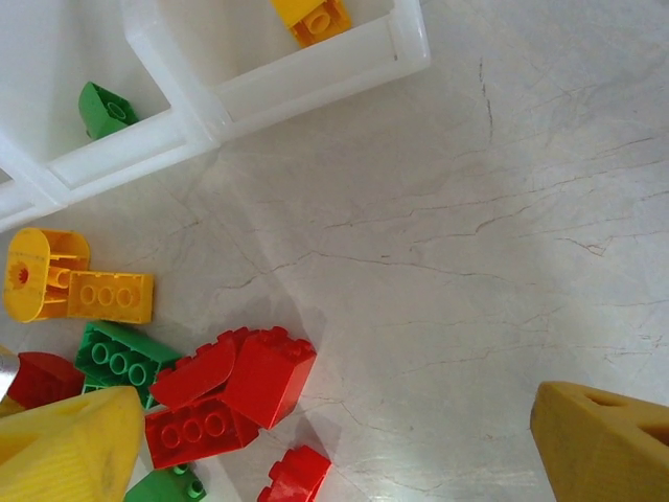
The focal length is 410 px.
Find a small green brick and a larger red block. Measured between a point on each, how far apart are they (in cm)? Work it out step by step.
Small green brick: pixel (175, 483), depth ≈ 24.5 cm
Larger red block: pixel (273, 366), depth ≈ 21.0 cm
Difference in the image plane ≈ 10.3 cm
Depth difference = 24.5 - 21.0 = 3.5 cm
Total distance = sqrt(difference in the image plane^2 + depth difference^2) = sqrt(10.3^2 + 3.5^2) = 10.9 cm
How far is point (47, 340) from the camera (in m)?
0.303
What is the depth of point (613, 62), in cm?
19.6
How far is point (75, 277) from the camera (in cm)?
27.9
